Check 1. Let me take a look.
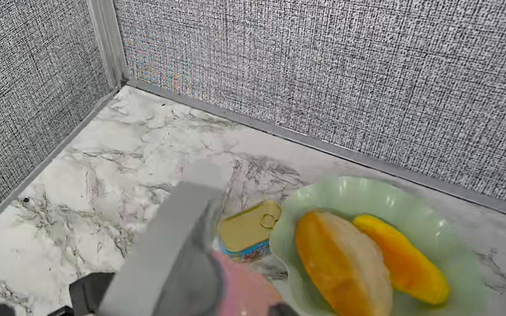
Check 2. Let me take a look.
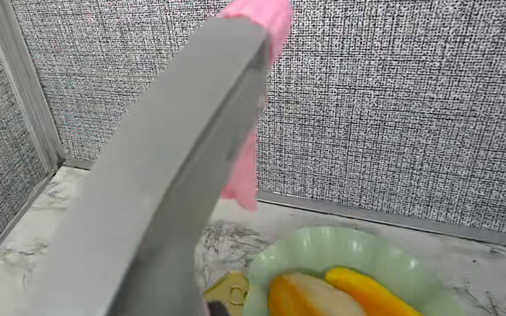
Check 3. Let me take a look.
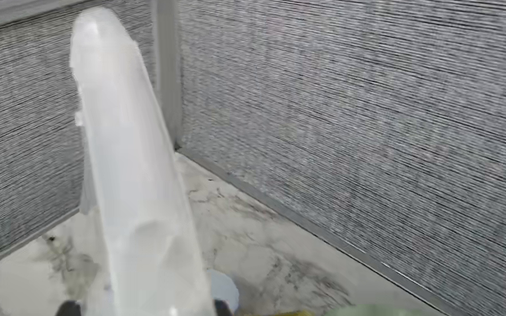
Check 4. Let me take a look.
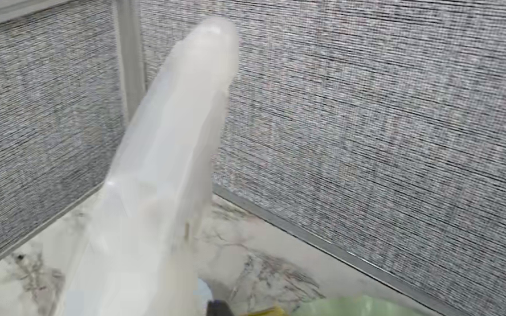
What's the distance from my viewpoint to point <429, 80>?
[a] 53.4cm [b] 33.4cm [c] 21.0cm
a
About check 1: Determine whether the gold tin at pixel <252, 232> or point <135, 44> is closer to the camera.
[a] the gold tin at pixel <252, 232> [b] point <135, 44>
a
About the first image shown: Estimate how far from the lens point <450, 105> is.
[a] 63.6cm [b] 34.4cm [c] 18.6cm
a
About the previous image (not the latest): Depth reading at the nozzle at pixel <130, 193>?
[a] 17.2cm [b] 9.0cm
b
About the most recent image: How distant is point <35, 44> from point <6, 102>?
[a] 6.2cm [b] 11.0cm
b
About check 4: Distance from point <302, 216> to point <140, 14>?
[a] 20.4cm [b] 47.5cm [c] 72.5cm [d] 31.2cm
b
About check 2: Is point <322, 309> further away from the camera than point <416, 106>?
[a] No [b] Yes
a
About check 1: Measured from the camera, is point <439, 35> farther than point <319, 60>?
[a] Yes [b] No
b
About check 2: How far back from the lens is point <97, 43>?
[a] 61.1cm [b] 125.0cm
a
